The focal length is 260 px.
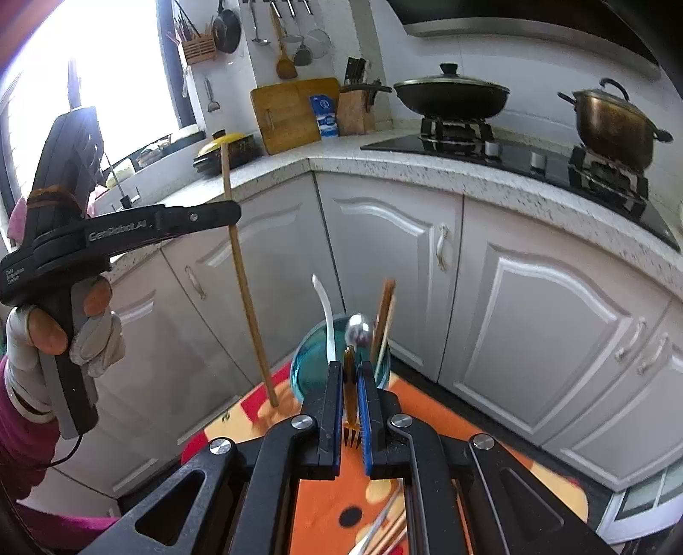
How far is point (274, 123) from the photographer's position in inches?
30.52

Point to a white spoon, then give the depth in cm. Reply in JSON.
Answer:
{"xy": [329, 331], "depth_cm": 31.9}

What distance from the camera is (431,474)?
0.056m

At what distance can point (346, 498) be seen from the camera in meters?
0.282

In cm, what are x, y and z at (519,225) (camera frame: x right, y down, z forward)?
(29.7, -13.1, 35.9)

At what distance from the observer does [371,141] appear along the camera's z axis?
690 millimetres

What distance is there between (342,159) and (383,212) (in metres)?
0.164

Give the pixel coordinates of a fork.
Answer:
[350,435]

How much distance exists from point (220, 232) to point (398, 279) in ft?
1.597

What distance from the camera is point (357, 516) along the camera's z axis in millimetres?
260

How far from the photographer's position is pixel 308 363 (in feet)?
1.088

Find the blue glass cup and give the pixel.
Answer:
[307, 366]

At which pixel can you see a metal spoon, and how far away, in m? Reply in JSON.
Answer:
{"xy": [358, 331], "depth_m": 0.319}

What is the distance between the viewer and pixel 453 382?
2.565 ft

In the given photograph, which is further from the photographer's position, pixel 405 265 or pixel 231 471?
pixel 405 265

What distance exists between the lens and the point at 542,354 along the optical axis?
0.447m

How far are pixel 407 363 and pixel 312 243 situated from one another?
0.540 m

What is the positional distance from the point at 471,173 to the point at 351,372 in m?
0.407

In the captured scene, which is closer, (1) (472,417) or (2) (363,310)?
(1) (472,417)

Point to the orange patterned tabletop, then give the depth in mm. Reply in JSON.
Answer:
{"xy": [431, 410], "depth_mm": 358}

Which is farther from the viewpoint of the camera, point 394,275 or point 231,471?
point 394,275

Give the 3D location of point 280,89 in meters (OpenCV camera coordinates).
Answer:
(-0.234, -0.783, 0.711)
